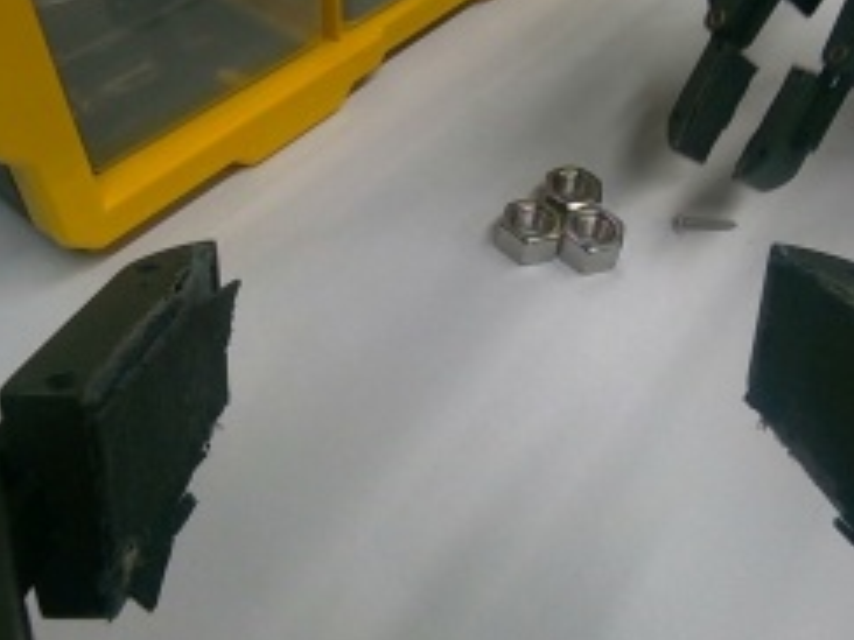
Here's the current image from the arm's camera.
Q: Suppose someone exchanges the positions of the small screw at (x=687, y=222) and the nut at (x=530, y=229); where would the nut at (x=530, y=229) sit relative to the small screw at (x=687, y=222) in the photo, right or left?
A: right
Q: Someone sees this photo directly on a screen. Which half, left or right, should they look at to find the small screw at (x=687, y=222)?
A: right
